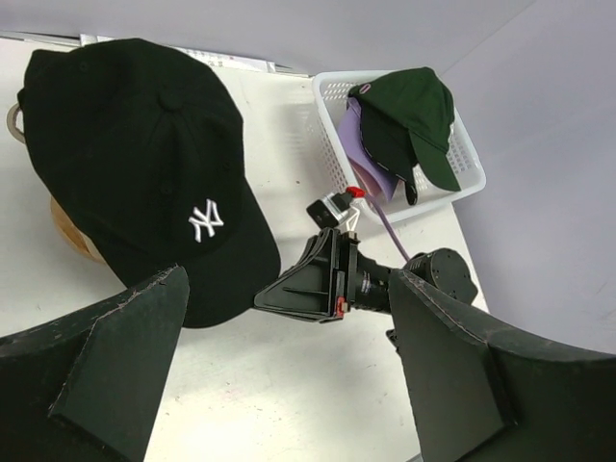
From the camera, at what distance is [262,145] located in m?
0.64

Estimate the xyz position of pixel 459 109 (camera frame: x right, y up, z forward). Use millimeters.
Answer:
(369, 291, 871)

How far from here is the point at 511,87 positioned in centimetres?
76.7

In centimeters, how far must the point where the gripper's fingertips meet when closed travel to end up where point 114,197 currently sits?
21.6

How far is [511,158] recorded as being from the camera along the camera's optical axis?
782 millimetres

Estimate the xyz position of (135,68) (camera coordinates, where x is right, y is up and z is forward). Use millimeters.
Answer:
(-130, 130, 293)

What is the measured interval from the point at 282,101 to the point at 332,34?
0.501ft

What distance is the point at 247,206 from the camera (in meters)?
0.39

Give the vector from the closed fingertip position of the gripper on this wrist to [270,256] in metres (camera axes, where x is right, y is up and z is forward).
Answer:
(-0.027, -0.007, 0.256)

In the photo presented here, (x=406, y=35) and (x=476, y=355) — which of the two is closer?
(x=476, y=355)

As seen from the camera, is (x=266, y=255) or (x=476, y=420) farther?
(x=266, y=255)

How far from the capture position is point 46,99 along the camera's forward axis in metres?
0.29

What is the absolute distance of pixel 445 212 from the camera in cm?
82.8

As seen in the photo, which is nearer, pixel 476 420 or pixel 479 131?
pixel 476 420

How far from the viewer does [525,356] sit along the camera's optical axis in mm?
63

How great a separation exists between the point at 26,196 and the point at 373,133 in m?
0.49

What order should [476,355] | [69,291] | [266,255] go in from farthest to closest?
[69,291]
[266,255]
[476,355]

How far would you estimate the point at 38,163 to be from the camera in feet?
0.97

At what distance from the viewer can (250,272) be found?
1.257 ft

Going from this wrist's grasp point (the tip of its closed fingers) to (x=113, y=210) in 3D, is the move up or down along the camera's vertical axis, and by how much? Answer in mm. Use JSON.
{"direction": "up", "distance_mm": 37}

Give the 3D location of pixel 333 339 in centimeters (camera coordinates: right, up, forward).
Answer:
(5.2, -16.5, 59.7)

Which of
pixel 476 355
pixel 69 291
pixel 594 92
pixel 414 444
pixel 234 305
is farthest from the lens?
pixel 594 92

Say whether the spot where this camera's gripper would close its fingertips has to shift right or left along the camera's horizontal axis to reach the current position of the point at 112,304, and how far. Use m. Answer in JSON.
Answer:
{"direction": "left", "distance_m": 0.046}

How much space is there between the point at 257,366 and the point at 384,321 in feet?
0.81

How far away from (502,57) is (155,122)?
2.528 feet

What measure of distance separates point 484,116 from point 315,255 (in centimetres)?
62.8

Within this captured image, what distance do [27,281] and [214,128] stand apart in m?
0.30
